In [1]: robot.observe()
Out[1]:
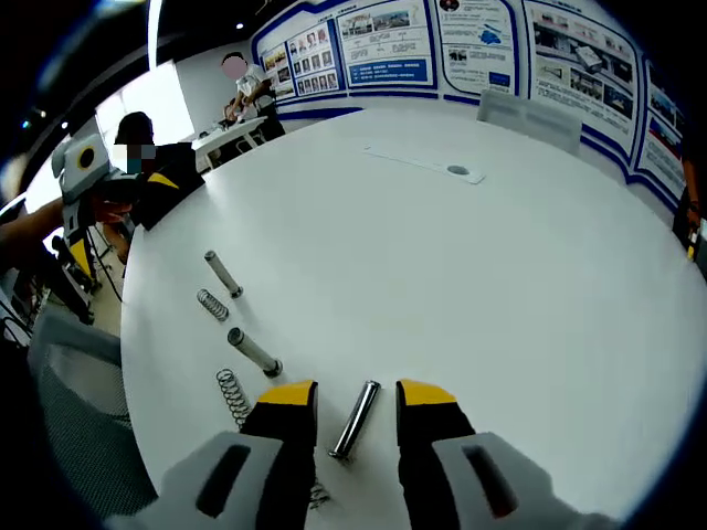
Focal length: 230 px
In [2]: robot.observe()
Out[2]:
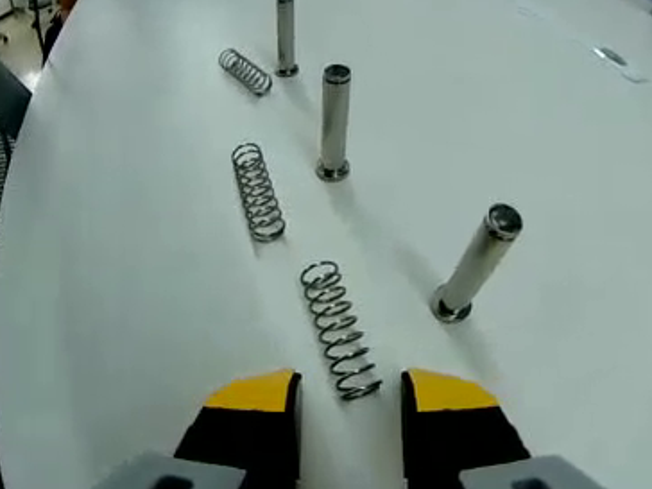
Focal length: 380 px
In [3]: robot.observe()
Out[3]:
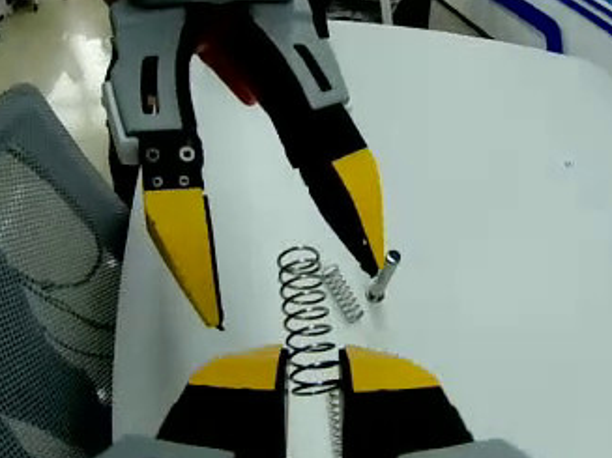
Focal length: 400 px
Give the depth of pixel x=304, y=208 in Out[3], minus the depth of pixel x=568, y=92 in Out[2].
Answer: 14.4 cm
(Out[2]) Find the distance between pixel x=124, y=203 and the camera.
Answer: 17.5 cm
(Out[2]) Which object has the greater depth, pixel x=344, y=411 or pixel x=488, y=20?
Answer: Pixel x=488, y=20
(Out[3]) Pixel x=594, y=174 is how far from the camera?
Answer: 50.6 cm
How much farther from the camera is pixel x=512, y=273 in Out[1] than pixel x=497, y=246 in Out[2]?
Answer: 9.5 cm
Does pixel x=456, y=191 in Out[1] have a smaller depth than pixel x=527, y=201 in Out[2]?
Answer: No
